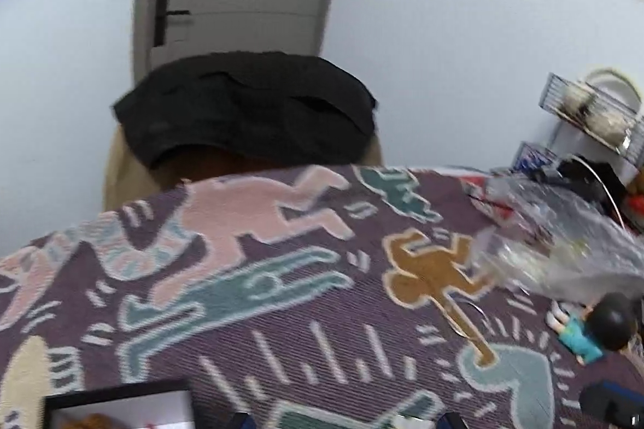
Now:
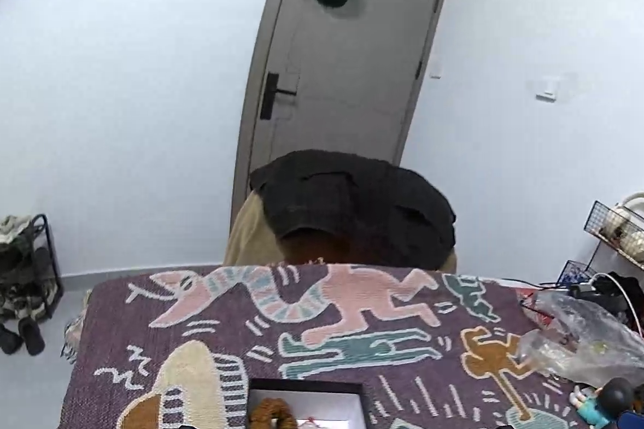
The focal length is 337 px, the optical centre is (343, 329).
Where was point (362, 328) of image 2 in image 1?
[235, 261]
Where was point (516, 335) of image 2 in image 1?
[466, 236]
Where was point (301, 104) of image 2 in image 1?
[197, 22]
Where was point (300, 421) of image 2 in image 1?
out of view
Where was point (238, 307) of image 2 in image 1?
[81, 274]
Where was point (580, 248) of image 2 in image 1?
[536, 128]
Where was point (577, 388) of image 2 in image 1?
[555, 305]
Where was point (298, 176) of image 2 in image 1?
[163, 90]
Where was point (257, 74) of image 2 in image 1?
[142, 2]
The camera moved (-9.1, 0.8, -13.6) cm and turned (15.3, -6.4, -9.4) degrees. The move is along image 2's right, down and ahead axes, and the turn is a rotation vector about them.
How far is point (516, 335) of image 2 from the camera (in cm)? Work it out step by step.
Match in image 1: (466, 236)
Lens distortion: too large to triangulate
Estimated depth ≈ 54.7 cm
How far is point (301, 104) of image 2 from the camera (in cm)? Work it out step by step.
Match in image 1: (197, 22)
Lens distortion: too large to triangulate
Estimated depth ≈ 133.7 cm
